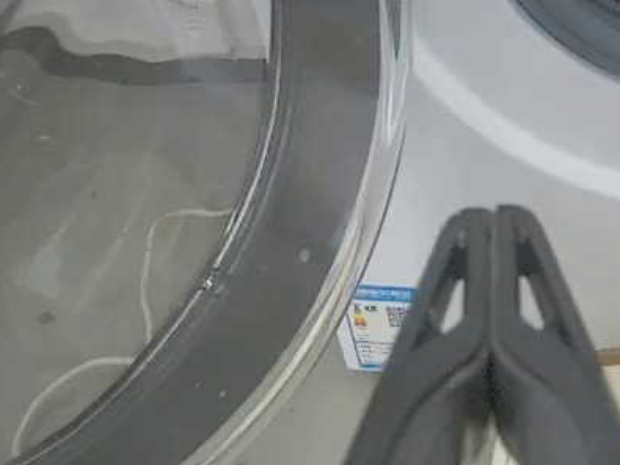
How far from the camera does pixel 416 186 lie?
547 mm

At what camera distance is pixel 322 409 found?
2.421ft

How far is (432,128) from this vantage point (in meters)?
0.513

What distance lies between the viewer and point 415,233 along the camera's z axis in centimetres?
58.2
